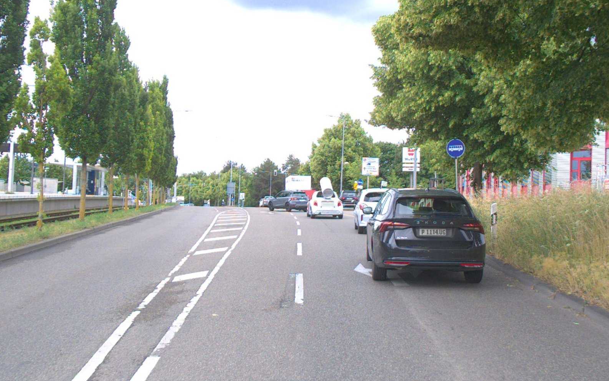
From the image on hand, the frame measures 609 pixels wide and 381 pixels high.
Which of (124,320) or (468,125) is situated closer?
(124,320)

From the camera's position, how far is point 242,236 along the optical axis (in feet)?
61.8

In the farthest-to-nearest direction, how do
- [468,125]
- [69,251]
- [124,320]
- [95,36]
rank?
[95,36] → [468,125] → [69,251] → [124,320]

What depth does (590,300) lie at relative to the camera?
766 cm

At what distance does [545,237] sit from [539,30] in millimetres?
4013

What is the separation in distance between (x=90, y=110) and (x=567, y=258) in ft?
62.5

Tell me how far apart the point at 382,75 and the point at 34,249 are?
49.0 ft

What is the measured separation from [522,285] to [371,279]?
2.35m

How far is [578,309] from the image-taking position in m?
7.88

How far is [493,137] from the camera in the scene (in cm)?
2044

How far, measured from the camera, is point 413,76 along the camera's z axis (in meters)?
22.1

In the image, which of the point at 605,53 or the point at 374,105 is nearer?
the point at 605,53

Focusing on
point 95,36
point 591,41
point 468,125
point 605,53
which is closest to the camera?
point 605,53

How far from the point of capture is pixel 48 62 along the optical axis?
19.8m

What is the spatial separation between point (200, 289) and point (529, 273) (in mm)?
5280

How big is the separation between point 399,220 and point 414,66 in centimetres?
1316

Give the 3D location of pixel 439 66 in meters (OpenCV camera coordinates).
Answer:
(4.69, -4.10, 21.57)

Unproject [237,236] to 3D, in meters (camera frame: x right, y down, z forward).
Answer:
(-2.03, 1.34, 18.86)

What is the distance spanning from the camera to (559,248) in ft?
32.8

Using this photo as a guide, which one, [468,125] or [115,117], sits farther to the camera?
[115,117]

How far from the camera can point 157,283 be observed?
385 inches

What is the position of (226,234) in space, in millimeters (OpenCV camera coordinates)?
(-2472, 1323, 19594)

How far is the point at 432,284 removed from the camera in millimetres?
9667
